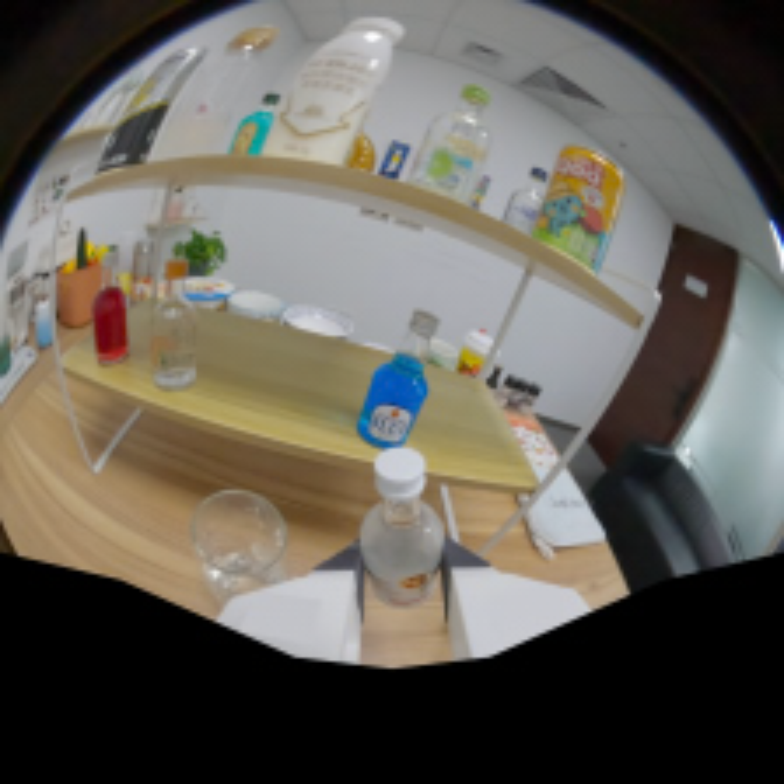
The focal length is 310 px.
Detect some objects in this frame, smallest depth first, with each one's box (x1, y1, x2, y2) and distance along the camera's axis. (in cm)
clear bottle with green cap: [410, 84, 490, 203], 12.5 cm
orange green can: [532, 147, 623, 273], 13.3 cm
empty clear glass bottle: [150, 276, 196, 388], 17.1 cm
blue liquid bottle: [357, 312, 438, 448], 19.9 cm
clear drinking glass: [192, 490, 287, 606], 20.6 cm
white bottle: [504, 168, 546, 234], 21.8 cm
wooden two-tier shelf: [63, 154, 644, 494], 24.3 cm
green potted plant: [172, 228, 228, 276], 107.6 cm

